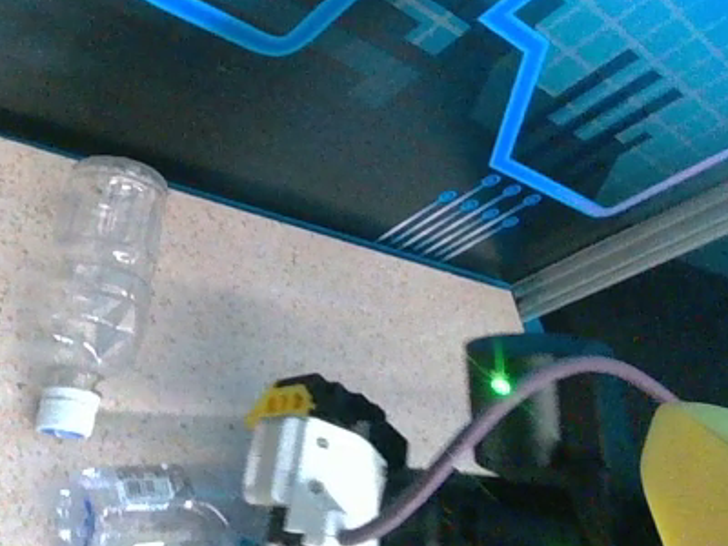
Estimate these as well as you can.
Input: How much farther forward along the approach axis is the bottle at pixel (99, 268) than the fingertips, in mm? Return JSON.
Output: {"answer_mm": 265}
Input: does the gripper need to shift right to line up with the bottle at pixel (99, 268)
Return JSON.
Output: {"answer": false}
